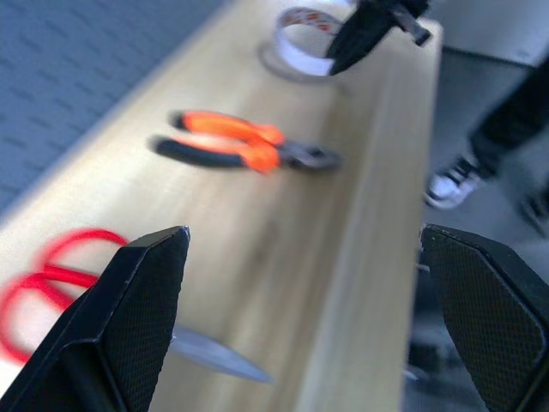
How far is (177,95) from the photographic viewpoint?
347mm

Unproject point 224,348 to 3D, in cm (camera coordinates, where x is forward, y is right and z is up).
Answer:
(20.1, -2.9, -8.4)

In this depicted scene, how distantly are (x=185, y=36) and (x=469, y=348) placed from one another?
1.450 ft

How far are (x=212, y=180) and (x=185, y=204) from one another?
3.1 centimetres

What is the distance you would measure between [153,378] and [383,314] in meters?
0.177

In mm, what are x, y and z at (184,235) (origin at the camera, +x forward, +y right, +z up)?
(102, -27, -8)

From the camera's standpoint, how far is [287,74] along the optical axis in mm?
377

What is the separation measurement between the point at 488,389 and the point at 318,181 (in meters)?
0.223

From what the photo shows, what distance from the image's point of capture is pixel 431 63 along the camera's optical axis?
404 mm

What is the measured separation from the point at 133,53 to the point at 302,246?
273mm

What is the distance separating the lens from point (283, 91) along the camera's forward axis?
35.9cm

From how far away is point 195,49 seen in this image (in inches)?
15.76

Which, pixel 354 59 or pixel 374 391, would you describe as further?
pixel 354 59

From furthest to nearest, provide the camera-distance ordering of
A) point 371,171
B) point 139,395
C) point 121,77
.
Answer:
1. point 121,77
2. point 371,171
3. point 139,395

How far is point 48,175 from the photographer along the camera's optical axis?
27.2 cm

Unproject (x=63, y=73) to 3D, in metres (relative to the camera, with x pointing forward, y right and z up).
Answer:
(0.276, -0.173, 0.112)

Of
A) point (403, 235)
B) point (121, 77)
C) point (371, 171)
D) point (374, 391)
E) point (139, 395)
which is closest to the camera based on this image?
point (139, 395)

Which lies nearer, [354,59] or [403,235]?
[403,235]

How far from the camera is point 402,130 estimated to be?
0.327m

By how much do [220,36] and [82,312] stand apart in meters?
0.430

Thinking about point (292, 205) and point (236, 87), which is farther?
point (236, 87)

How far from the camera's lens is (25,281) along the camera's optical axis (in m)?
0.216

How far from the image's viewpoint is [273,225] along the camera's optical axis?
0.848ft
